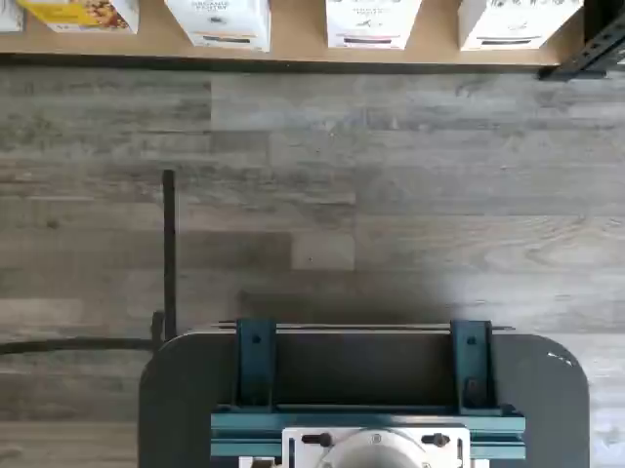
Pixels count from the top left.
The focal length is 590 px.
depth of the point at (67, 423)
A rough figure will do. About 99 cm
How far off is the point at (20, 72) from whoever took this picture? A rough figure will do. About 101 cm
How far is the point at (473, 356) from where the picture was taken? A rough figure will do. About 63 cm
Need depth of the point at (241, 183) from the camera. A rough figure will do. About 99 cm
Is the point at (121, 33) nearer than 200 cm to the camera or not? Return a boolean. True
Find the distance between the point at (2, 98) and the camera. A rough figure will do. About 101 cm
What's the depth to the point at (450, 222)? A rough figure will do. About 98 cm
